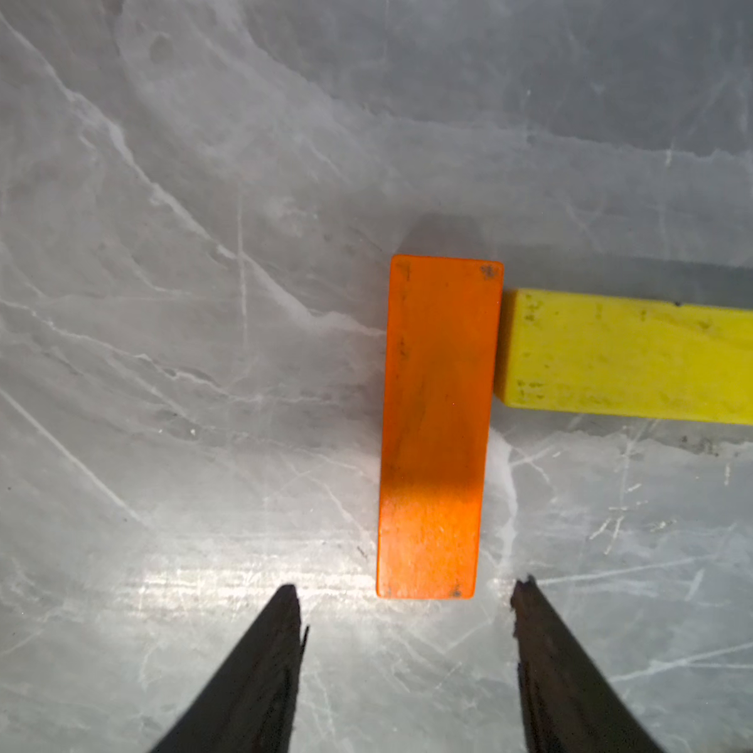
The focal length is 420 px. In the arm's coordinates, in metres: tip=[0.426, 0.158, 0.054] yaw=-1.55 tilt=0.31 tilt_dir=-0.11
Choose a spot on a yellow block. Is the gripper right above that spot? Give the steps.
Yellow block: at (592, 354)
Going straight down, the gripper lands at: (408, 548)
Error right in the image ≈ 0.048 m
Error up in the image ≈ 0.051 m
Image right, in the arm's axes = (cos(yaw), sin(yaw)) = (cos(-1.55), sin(-1.55)) = (0.021, -1.000)
Image up, in the arm's axes = (-sin(yaw), cos(yaw)) = (1.000, 0.021)
Move = error right × image right + error up × image up = 0.048 × (0.021, -1.000) + 0.051 × (1.000, 0.021) = (0.052, -0.047) m
Goal = tip + move = (0.426, 0.158) + (0.052, -0.047) = (0.478, 0.111) m
Distance to move = √(0.052² + (-0.047)²) = 0.070 m
Lined up (within 0.02 m)? 0.070 ≥ 0.02, so no
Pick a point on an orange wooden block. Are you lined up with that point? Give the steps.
Orange wooden block: at (445, 293)
Going straight down, the gripper lands at: (408, 548)
Error right in the image ≈ 0.008 m
Error up in the image ≈ 0.066 m
Image right, in the arm's axes = (cos(yaw), sin(yaw)) = (cos(-1.55), sin(-1.55)) = (0.021, -1.000)
Image up, in the arm's axes = (-sin(yaw), cos(yaw)) = (1.000, 0.021)
Move = error right × image right + error up × image up = 0.008 × (0.021, -1.000) + 0.066 × (1.000, 0.021) = (0.066, -0.007) m
Goal = tip + move = (0.426, 0.158) + (0.066, -0.007) = (0.492, 0.151) m
Distance to move = √(0.066² + (-0.007)²) = 0.066 m
Lined up (within 0.02 m)? 0.066 ≥ 0.02, so no
